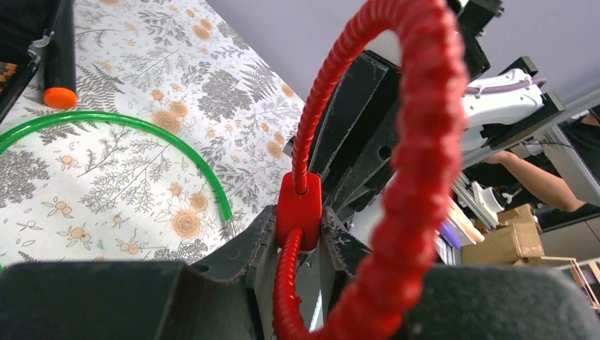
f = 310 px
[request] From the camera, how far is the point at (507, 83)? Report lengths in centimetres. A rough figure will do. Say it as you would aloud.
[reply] Thirty-nine centimetres
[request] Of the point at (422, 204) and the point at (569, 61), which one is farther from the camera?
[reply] The point at (569, 61)
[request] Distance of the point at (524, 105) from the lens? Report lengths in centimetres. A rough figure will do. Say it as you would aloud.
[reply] Thirty-nine centimetres
